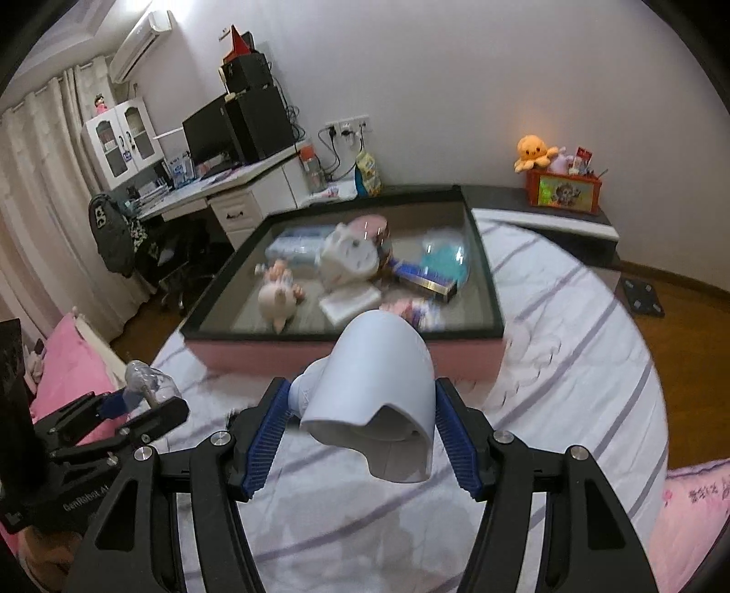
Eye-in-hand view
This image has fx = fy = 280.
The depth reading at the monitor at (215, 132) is one hundred twenty-five centimetres.
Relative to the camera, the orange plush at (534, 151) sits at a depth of eighty-one centimetres.
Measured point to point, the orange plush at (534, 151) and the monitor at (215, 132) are one hundred sixty-six centimetres apart.
